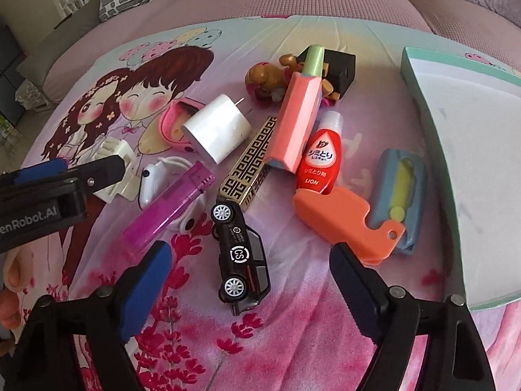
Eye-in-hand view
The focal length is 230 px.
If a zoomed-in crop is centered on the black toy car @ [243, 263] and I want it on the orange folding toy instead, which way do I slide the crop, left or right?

Right

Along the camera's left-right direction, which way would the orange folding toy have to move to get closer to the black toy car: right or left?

Left

